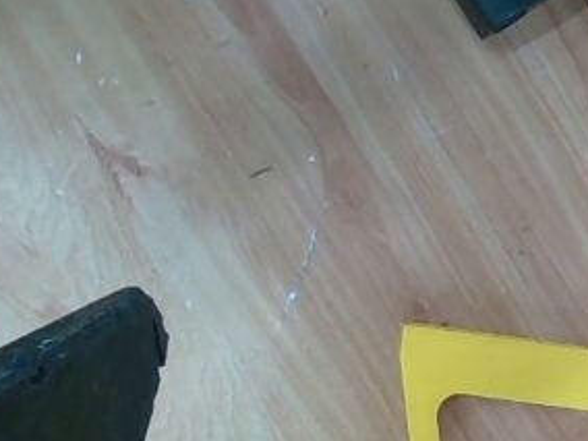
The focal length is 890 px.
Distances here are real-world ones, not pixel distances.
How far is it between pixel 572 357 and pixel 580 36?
0.365ft

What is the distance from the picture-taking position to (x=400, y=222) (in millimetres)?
300

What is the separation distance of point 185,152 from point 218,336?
62 millimetres

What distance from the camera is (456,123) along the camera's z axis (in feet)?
0.98

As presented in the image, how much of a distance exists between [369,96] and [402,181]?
0.03 metres

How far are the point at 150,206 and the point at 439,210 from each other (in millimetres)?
96

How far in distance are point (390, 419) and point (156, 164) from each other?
11.4 centimetres

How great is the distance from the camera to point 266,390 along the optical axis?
300 mm

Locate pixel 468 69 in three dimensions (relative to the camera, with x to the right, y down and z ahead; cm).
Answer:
(6.0, -5.2, 30.0)

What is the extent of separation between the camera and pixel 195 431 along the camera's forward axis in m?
0.30

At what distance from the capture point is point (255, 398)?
0.30 meters

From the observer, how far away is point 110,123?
307mm

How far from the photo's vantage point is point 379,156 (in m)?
0.30

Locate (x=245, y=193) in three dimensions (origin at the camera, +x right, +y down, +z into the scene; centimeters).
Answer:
(-1.5, -0.9, 30.3)

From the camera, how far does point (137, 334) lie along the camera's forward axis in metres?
0.14

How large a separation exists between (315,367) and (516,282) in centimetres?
7.3

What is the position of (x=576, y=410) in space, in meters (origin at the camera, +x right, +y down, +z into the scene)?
(0.096, 0.065, 0.292)

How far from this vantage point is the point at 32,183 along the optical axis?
30.7 centimetres
